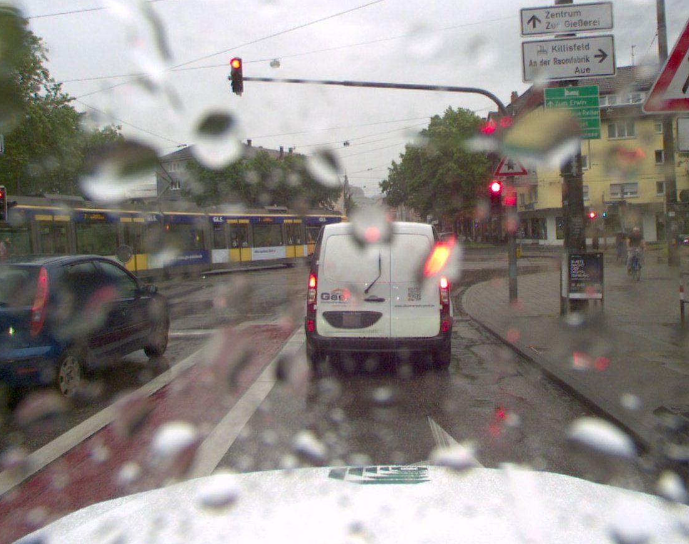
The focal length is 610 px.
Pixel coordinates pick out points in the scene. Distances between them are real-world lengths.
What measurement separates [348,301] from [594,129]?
688cm

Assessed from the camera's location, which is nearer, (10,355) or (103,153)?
(10,355)

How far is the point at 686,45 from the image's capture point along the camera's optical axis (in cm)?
367

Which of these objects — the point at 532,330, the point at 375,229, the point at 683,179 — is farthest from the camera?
the point at 683,179

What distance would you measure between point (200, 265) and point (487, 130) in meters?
19.8

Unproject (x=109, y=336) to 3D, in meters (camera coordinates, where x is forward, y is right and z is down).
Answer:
(6.91, -2.59, 0.69)

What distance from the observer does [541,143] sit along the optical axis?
11.5 metres

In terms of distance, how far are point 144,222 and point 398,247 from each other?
2064 centimetres

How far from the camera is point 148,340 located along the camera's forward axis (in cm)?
817

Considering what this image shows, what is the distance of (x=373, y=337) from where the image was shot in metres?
6.94

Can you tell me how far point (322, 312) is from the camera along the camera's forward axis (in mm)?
7027

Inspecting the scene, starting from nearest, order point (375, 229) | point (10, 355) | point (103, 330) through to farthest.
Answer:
point (10, 355) → point (103, 330) → point (375, 229)

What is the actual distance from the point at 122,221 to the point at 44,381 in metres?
19.5

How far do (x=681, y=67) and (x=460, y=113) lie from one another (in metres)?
8.42

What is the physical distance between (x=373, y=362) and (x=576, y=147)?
687cm

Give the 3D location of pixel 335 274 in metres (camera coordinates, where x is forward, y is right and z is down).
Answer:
(7.03, -0.09, 0.02)

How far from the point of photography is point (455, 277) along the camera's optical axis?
6.97 m

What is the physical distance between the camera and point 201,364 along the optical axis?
7646mm

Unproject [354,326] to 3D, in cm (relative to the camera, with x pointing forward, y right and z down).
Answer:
(699, 13, 60)

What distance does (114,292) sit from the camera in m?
7.24

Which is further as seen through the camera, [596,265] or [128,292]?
[596,265]

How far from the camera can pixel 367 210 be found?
23.0 feet

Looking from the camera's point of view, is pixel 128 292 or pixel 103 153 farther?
pixel 103 153
